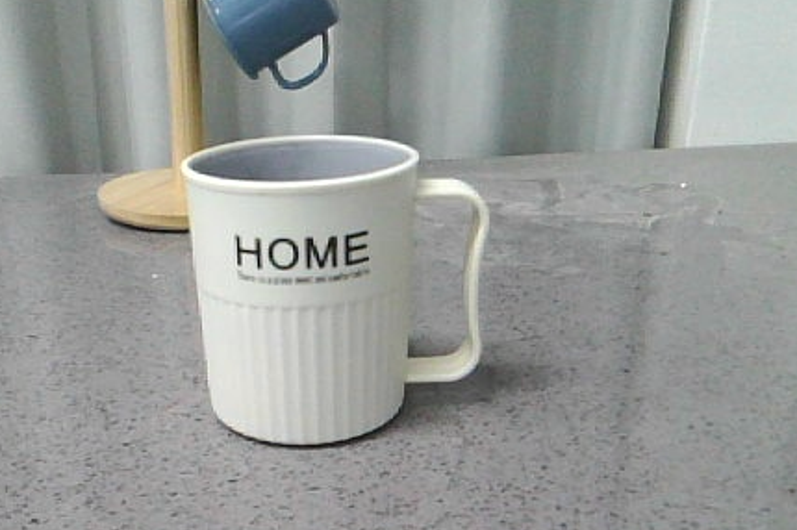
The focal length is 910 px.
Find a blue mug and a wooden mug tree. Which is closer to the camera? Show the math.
Blue mug: at (269, 6), depth ~ 56.1 cm
Wooden mug tree: at (145, 199), depth ~ 61.9 cm
Compare the depths: 56.1 < 61.9
Closer: blue mug
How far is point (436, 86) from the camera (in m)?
0.77
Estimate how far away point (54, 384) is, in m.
0.39
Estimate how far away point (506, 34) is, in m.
0.75
